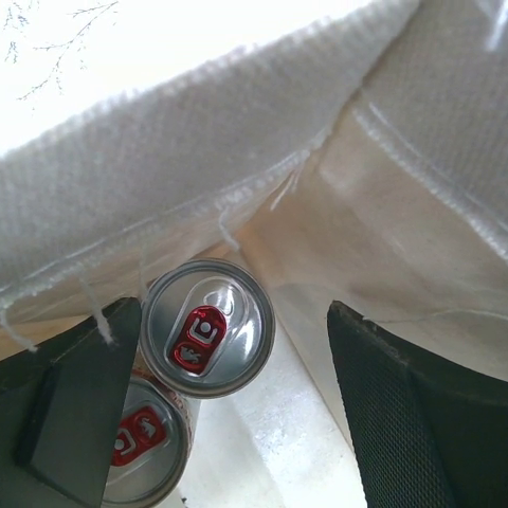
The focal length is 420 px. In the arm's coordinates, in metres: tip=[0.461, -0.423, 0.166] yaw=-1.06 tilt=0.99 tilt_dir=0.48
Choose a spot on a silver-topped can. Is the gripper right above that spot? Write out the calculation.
Silver-topped can: pixel (207, 320)
Spot straight below the gripper: (229, 307)
Offset right in the image ≈ -0.008 m
Offset up in the image ≈ -0.005 m
Image right, in the arm's axes = (cos(yaw), sin(yaw)) = (cos(-1.06), sin(-1.06)) = (0.489, -0.872)
Image up, in the arm's axes = (-sin(yaw), cos(yaw)) = (0.872, 0.489)
Move = offset right * image right + offset up * image up = -0.008 * (0.489, -0.872) + (-0.005) * (0.872, 0.489) = (-0.008, 0.005) m
New position = tip + move = (0.461, -0.423) + (-0.008, 0.005) = (0.453, -0.418) m
Distance to move = sqrt((-0.008)^2 + 0.005^2) = 0.009 m
Lined up (within 0.02 m)? 0.009 < 0.02, so yes
